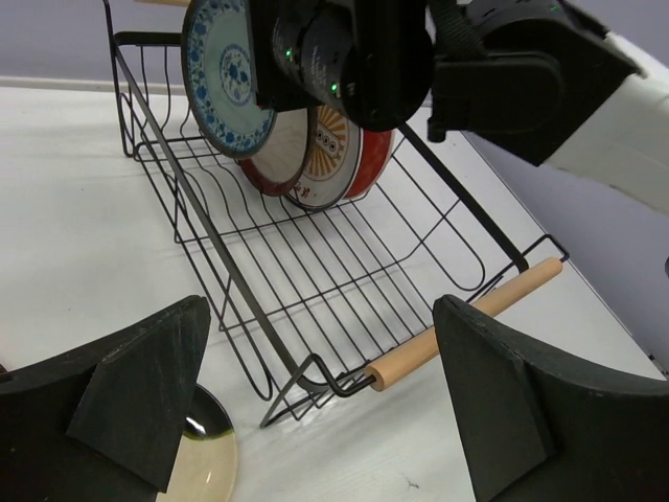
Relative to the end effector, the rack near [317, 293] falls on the left.
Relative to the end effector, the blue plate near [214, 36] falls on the left.
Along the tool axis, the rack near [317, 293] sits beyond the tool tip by 20.4 cm.
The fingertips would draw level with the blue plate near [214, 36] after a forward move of 32.2 cm.
